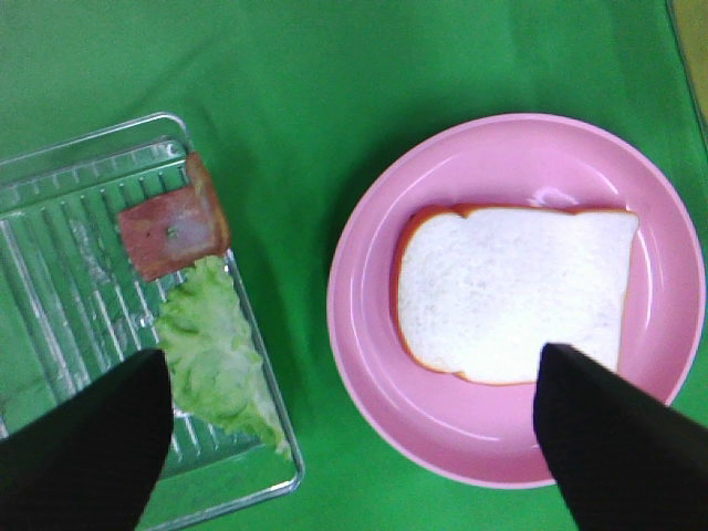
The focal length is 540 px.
Operator: Looking at a transparency of this image from the side where it reads correctly, is the plate at x=466, y=430 to the left or right?
Robot: right
Operator: Going by the picture, should the pale green lettuce at x=215, y=362 be shifted left or right to make it more off-centre?
Robot: left
